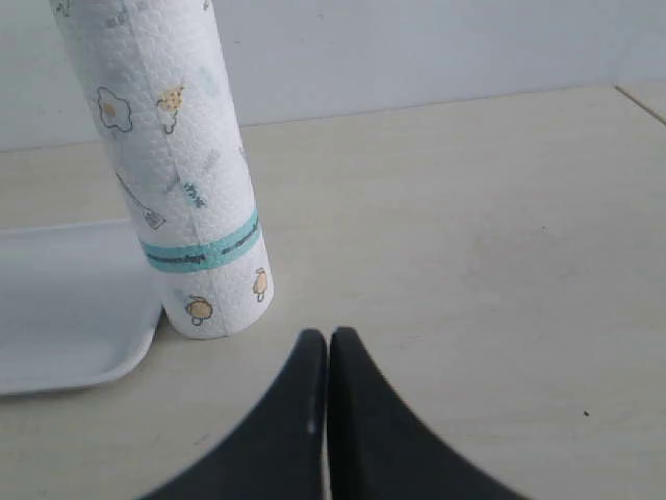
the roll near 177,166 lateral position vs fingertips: Left 8.6 centimeters.
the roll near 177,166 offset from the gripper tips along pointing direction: 19.1 centimeters.
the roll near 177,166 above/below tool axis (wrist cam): Up 0.2 centimeters.
